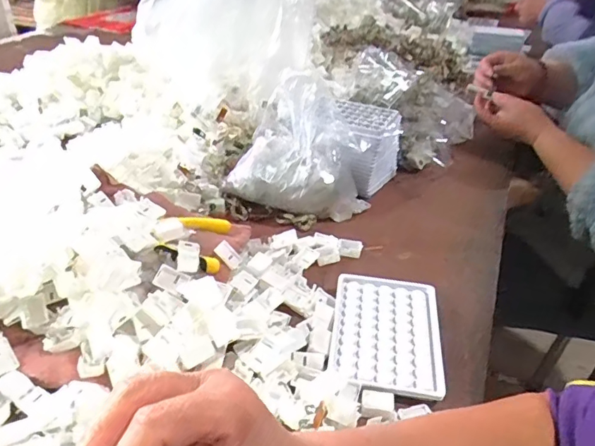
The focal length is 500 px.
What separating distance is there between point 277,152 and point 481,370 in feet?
1.112

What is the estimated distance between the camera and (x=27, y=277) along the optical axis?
0.394 meters

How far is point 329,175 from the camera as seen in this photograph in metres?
0.593

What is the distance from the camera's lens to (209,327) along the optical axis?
396mm

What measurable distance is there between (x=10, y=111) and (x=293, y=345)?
66.8 centimetres

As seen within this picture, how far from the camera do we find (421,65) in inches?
40.67

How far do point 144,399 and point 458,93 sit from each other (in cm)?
96.3

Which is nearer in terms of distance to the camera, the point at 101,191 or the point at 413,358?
the point at 413,358

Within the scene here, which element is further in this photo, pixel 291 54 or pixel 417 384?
pixel 291 54

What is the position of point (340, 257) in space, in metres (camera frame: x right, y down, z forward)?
(0.048, 0.038, 0.553)

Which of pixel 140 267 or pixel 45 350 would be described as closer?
pixel 45 350

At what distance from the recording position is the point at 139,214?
19.56 inches

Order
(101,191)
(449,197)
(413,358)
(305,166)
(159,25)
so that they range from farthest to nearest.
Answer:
(159,25)
(449,197)
(305,166)
(101,191)
(413,358)

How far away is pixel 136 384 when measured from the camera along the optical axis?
0.697 feet

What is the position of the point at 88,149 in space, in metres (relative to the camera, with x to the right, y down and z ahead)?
(-0.304, -0.106, 0.730)

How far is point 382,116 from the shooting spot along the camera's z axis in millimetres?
671

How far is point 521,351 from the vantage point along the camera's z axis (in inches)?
55.84

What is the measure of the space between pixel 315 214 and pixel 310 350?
218 mm

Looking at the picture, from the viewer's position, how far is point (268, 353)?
40.7 centimetres

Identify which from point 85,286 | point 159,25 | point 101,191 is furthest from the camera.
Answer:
point 159,25

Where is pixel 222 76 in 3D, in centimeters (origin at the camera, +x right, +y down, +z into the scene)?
(-11.8, -23.2, 79.2)

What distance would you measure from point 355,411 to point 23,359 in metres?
0.262

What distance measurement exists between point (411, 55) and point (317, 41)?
0.196m
